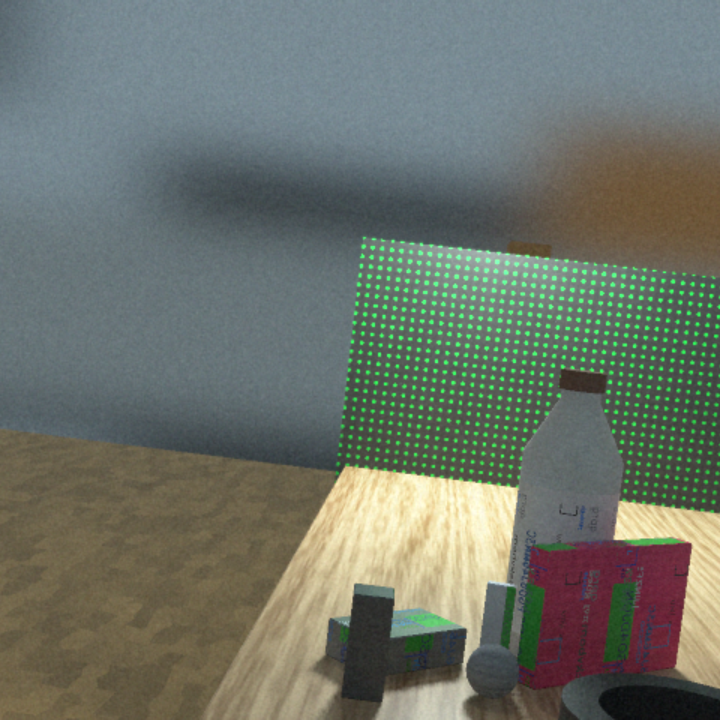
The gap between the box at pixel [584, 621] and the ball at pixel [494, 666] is 19 mm.
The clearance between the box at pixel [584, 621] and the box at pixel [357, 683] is 89 mm.
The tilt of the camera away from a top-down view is 87°.
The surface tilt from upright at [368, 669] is 0°.
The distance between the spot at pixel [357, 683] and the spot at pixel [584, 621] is 155 mm.
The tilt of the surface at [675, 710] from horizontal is 90°.
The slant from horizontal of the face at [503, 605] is 90°.
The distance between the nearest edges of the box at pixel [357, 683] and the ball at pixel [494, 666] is 47 mm.
